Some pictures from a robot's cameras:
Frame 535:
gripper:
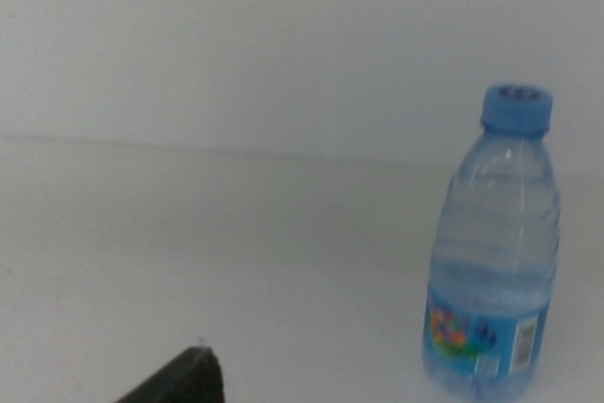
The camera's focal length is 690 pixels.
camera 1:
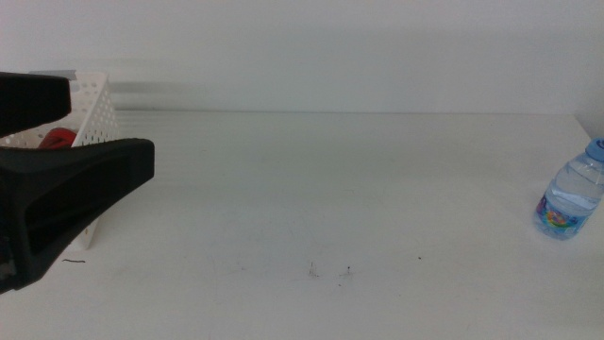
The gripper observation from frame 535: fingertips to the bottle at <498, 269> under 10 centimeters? no
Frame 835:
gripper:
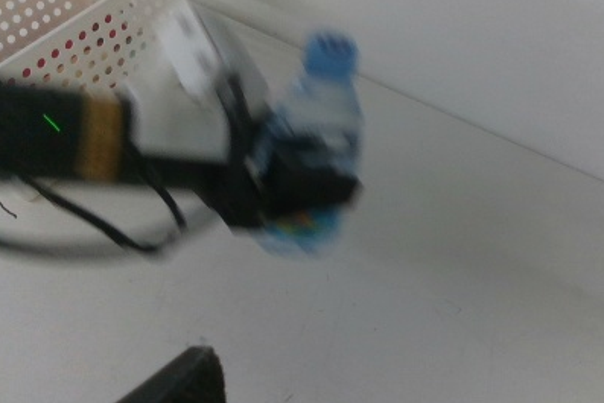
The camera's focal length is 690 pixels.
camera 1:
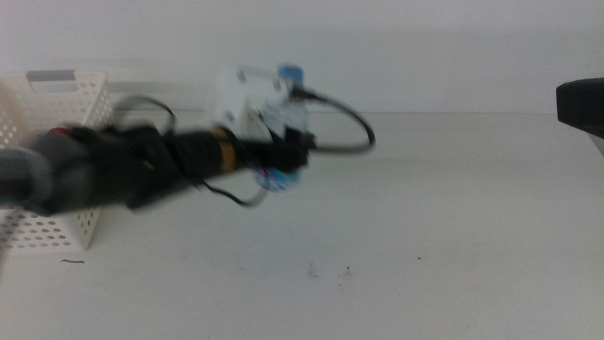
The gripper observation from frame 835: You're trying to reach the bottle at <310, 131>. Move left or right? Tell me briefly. The answer is left.
